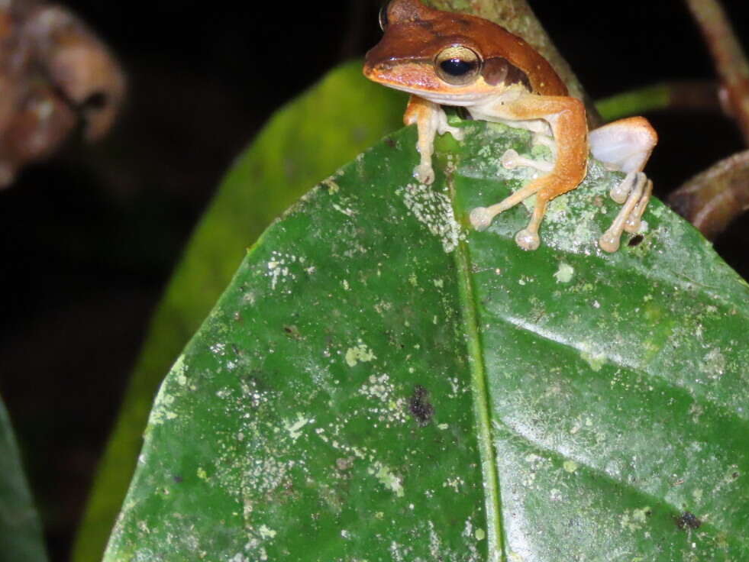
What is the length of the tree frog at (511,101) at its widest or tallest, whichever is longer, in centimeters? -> around 4.6 cm
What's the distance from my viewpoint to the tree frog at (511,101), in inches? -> Depth: 9.0 in.
